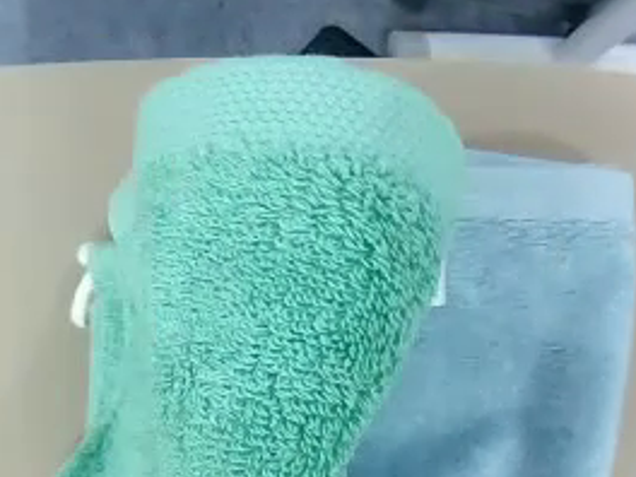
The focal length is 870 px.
Question: How far is the small white label located at [85, 280] from where the picture was taken? Write numbers in words.
Answer: Three hundred sixteen millimetres.

Question: Does point [61, 39] sit beyond the 900 millimetres mark from the camera? (yes/no)
Answer: Yes.

Question: camera to point [605, 268] distance pls
Write numbers in words.
Answer: Three hundred three millimetres.

